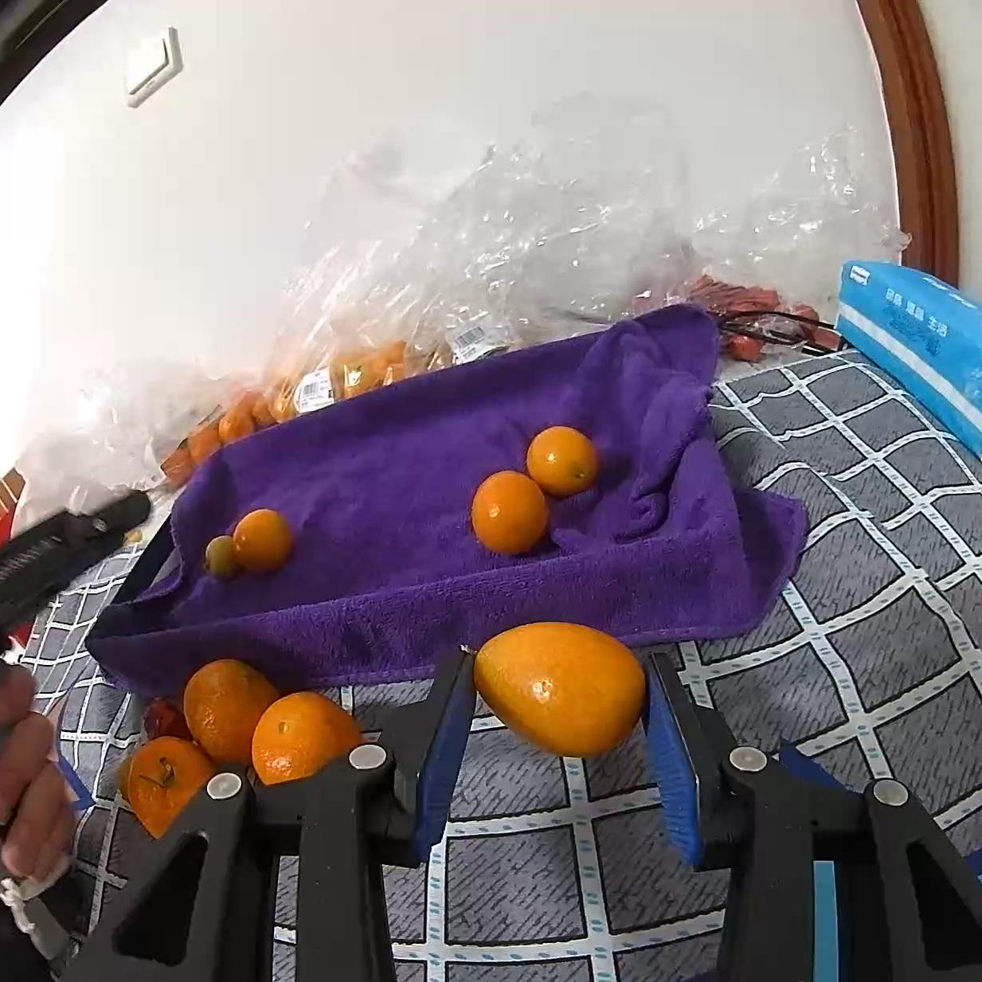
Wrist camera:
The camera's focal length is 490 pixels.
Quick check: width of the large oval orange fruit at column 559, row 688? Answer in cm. 4.0 cm
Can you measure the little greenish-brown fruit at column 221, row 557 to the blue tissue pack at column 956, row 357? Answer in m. 0.404 m
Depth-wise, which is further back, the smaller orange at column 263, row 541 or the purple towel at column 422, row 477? the purple towel
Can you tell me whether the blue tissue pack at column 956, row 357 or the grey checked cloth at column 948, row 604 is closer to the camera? the grey checked cloth
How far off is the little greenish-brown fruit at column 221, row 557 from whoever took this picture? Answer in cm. 22.8 cm
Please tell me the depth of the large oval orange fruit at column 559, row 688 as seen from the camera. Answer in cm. 10.0 cm
